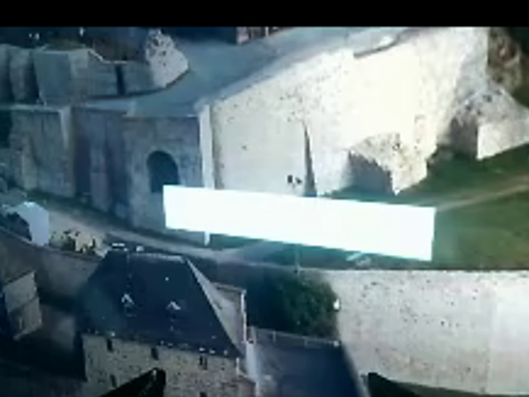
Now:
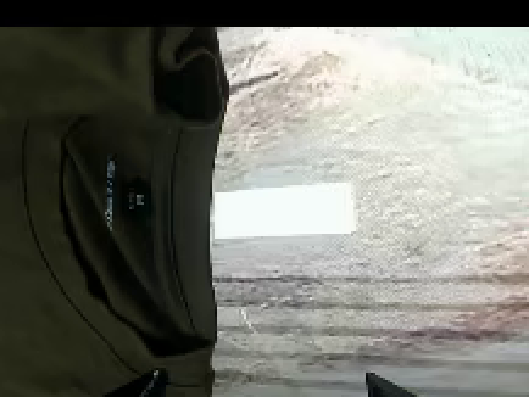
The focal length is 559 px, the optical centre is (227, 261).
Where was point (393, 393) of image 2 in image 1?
on the gripper
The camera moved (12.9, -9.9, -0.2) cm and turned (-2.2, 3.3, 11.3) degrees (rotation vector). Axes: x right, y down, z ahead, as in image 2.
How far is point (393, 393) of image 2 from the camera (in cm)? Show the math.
Match in image 1: it moves with the camera, so can't triangulate
Depth by eye ≈ 17.0 cm
